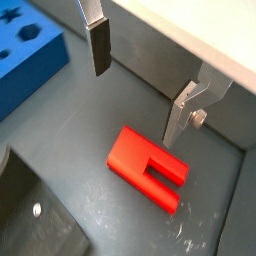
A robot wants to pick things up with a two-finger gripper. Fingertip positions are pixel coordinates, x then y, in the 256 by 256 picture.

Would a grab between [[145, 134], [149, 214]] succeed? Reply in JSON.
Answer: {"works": true}

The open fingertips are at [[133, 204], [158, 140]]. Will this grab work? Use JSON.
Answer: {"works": true}

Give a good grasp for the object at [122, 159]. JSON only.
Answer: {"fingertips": [[133, 200], [156, 142]]}

